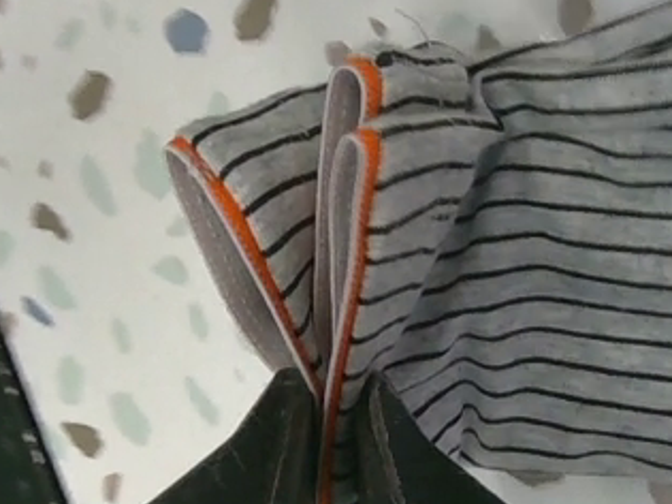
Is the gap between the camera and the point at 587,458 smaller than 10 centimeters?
no
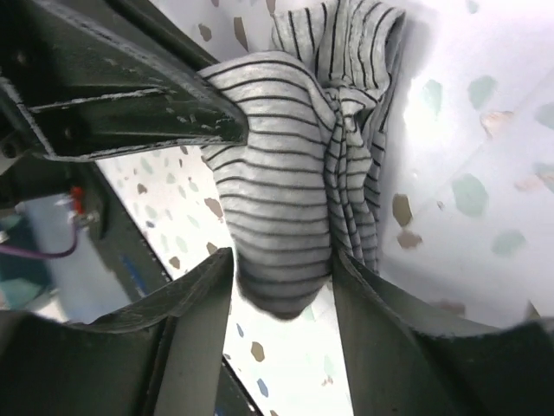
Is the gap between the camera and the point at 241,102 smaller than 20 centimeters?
yes
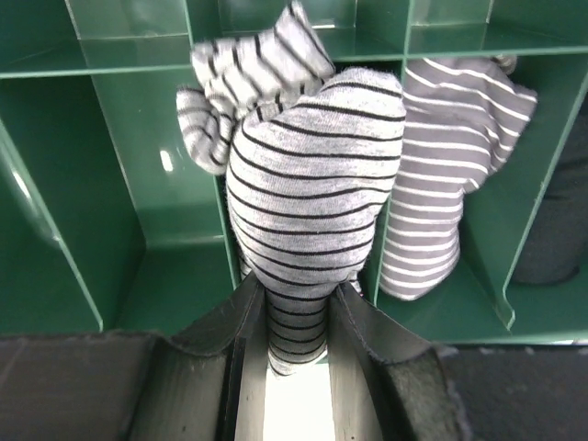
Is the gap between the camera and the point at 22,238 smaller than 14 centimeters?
no
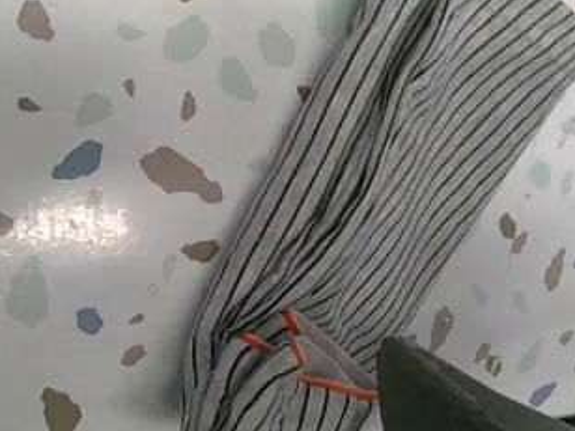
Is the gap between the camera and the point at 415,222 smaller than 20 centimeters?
no
